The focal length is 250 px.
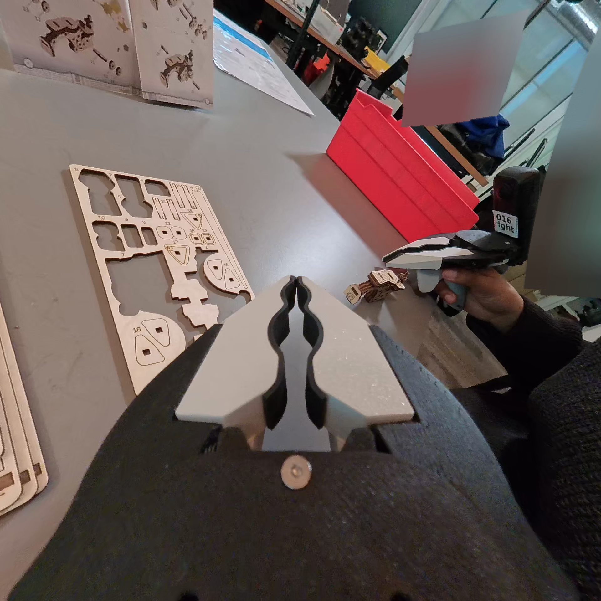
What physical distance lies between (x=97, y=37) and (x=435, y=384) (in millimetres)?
347

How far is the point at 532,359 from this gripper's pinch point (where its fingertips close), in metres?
0.37

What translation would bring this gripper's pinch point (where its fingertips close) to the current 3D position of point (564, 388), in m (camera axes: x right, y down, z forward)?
(0.228, 0.090, 0.065)

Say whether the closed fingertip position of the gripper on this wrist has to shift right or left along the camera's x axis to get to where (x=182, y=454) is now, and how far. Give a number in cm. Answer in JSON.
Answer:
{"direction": "left", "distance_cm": 2.6}

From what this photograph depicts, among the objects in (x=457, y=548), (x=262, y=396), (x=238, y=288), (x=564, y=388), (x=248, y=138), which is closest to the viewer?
(x=457, y=548)

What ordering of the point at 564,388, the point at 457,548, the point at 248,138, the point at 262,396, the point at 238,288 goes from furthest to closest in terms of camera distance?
the point at 248,138 > the point at 564,388 > the point at 238,288 > the point at 262,396 > the point at 457,548

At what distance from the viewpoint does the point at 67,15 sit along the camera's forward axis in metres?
0.19

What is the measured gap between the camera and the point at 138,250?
0.538ft

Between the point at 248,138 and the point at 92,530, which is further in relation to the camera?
the point at 248,138

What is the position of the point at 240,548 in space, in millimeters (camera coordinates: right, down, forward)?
(-10, 40, 41)

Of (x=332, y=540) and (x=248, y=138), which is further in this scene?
(x=248, y=138)

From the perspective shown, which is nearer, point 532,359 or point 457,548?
point 457,548

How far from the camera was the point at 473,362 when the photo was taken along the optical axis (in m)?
2.01

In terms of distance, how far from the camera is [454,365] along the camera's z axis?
1826 millimetres

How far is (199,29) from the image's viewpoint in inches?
10.26

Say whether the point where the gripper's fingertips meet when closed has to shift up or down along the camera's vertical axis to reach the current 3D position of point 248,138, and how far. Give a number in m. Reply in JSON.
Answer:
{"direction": "up", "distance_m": 0.201}

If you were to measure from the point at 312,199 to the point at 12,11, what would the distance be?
0.28 m

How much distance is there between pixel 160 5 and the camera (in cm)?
22.7

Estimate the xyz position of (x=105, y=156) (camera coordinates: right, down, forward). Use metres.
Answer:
(-0.148, -0.109, 0.192)

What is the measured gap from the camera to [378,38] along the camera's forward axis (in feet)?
12.54

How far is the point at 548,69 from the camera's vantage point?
448.4 cm

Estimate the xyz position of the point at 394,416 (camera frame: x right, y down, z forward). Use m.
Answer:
(0.024, 0.030, 0.065)

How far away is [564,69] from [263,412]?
744.5 cm

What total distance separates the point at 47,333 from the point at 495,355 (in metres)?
0.49

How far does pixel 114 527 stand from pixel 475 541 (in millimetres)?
61

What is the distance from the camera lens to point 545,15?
423.4 cm

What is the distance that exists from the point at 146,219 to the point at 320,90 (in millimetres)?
3392
